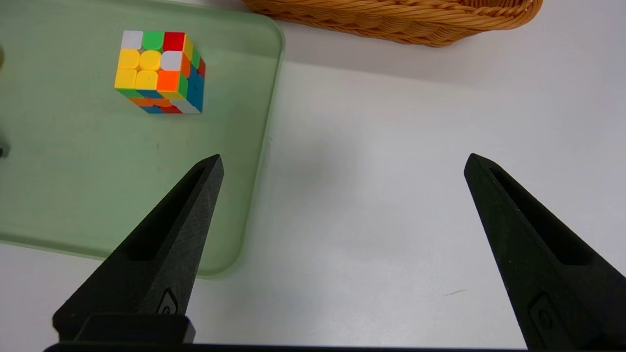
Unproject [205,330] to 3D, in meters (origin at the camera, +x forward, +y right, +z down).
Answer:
(0.286, -0.100, 0.139)

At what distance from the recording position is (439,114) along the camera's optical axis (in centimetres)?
32.4

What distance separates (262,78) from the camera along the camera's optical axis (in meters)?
0.329

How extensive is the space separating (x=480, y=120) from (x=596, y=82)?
0.135 metres

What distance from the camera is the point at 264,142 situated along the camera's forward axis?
1.030 feet

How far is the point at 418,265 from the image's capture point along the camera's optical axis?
0.973ft

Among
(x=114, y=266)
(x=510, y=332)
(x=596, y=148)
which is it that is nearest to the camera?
(x=114, y=266)

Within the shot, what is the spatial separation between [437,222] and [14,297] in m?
0.401

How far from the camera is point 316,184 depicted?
0.311 m

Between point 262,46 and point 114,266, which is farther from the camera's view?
point 262,46

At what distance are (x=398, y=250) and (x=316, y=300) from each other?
0.090 meters

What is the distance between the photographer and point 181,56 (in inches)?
10.67

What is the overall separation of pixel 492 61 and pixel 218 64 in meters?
0.291

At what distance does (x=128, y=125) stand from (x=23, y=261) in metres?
0.160

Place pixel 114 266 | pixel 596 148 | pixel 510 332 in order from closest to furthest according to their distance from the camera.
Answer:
pixel 114 266, pixel 510 332, pixel 596 148

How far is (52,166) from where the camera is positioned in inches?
12.27

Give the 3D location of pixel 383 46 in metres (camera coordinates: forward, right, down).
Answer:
(0.338, 0.073, -0.141)

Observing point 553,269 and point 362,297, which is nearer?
point 553,269

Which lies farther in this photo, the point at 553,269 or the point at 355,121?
the point at 355,121

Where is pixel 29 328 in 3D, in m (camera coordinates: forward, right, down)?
(0.286, -0.260, 0.137)

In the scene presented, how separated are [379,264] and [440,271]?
58mm

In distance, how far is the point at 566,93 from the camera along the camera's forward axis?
32.9 cm

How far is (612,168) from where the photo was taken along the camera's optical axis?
0.314 meters
